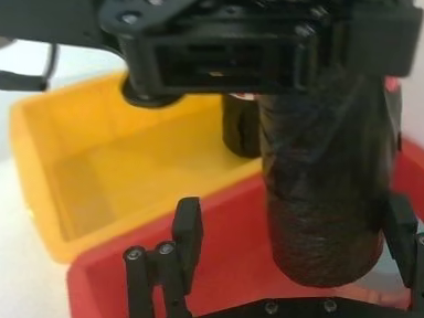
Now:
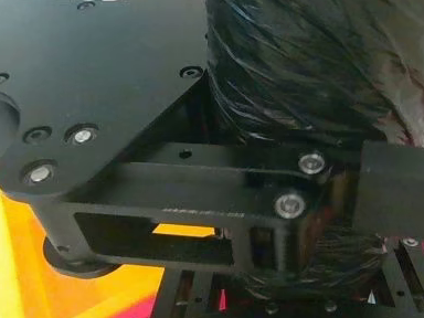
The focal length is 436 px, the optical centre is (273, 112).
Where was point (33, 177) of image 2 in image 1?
[125, 19]
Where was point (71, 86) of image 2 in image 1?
out of view
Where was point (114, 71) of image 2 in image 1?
out of view
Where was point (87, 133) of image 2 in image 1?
out of view
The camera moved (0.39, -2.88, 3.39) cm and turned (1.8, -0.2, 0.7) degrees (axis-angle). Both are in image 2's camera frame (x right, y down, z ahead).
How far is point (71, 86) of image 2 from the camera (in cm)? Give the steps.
In image 1: out of view, so can't triangulate
Estimated depth: about 9.1 cm
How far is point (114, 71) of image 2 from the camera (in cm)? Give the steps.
In image 1: out of view, so can't triangulate
Estimated depth: about 9.5 cm
